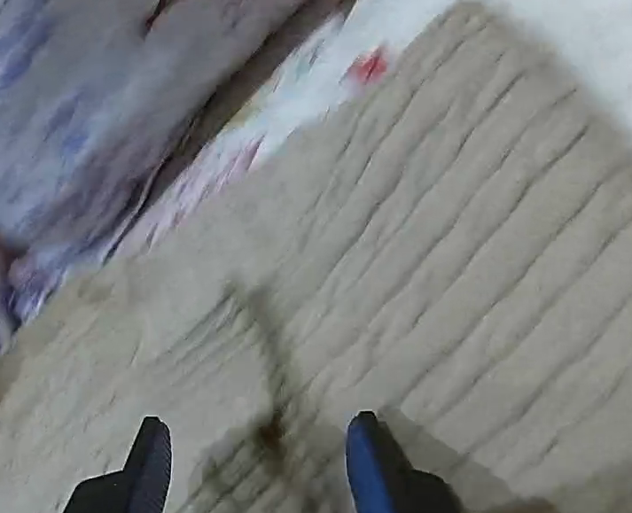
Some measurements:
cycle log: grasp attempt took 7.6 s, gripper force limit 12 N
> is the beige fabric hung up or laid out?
It's laid out, with some creases in it.
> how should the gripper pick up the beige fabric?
pinch a fold gently and lift slowly
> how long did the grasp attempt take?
7.6 s
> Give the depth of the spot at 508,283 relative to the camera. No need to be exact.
Around 5 in.
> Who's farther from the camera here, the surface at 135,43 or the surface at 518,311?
The surface at 135,43.
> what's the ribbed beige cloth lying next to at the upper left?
It's next to a white fabric with purple-blue and pink-red patches.
